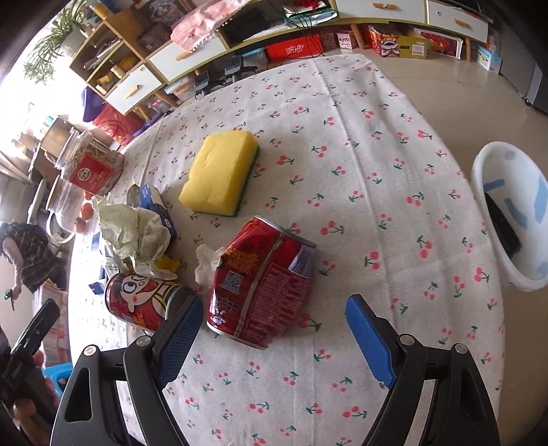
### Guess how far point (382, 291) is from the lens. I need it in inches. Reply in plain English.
The range from the camera to point (382, 291) is 5.4 in.

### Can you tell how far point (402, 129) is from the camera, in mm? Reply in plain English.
From the viewpoint of this photo, point (402, 129) is 170 mm away.

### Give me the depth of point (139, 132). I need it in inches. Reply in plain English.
In this image, the depth of point (139, 132) is roughly 41.9 in.

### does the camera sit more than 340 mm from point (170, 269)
No

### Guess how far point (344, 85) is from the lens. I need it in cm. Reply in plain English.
Measured from the camera, point (344, 85) is 20.4 cm away.

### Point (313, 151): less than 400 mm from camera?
Yes

